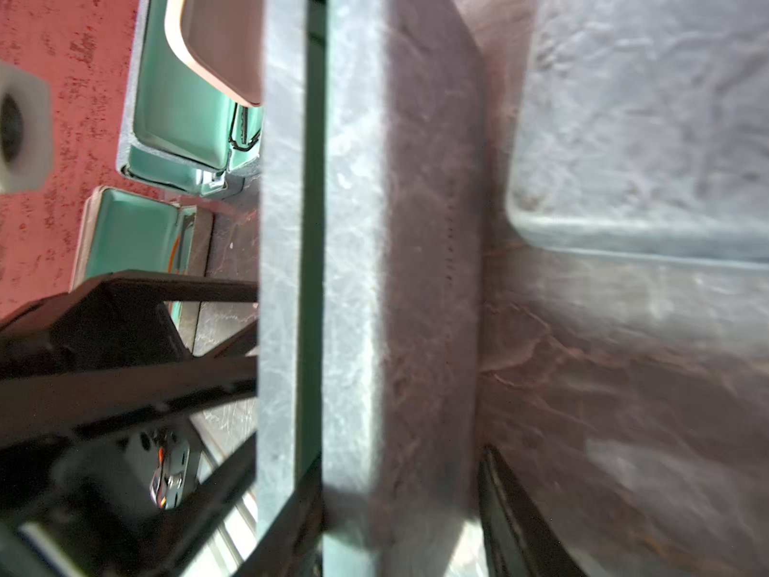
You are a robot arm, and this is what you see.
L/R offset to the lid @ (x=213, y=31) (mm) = 121 to the left
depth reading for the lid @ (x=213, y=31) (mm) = 198
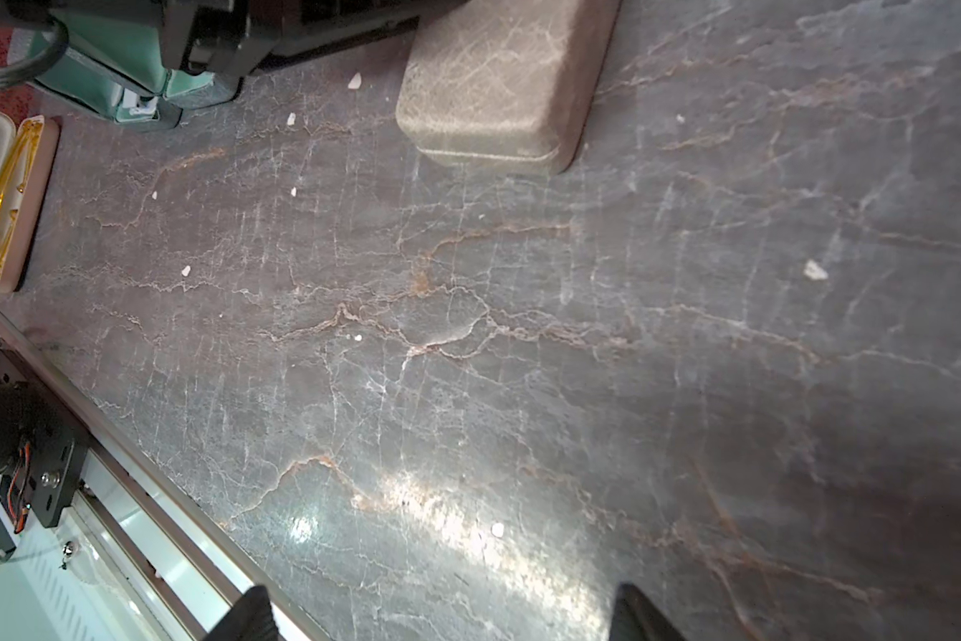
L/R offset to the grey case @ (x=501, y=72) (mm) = 20 to the right
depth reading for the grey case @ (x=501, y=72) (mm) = 165
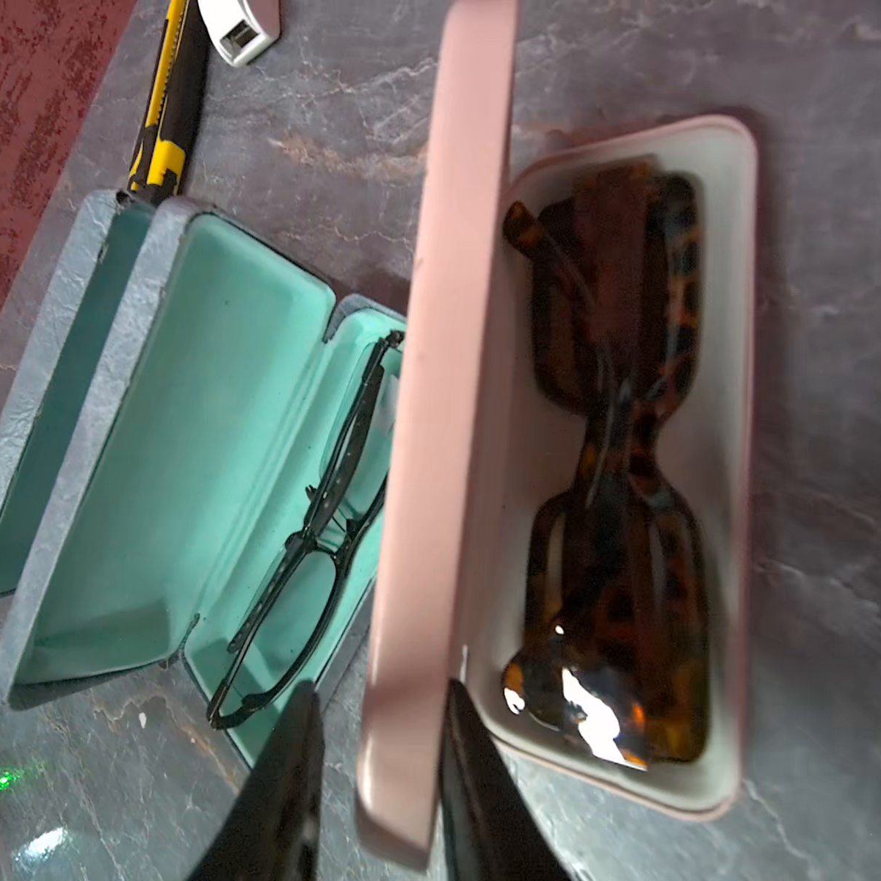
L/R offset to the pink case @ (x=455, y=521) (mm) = 14 to the right
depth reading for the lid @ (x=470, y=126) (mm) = 98
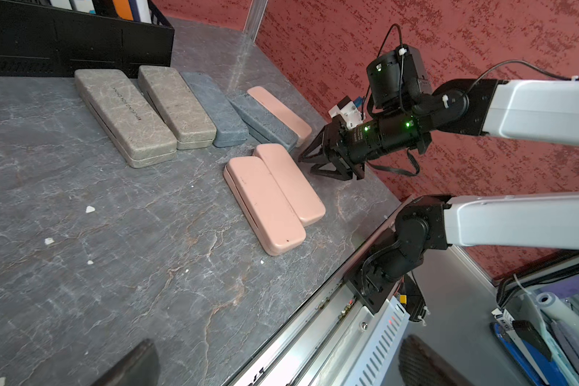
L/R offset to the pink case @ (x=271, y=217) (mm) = 11 to the left
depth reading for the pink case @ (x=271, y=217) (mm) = 363
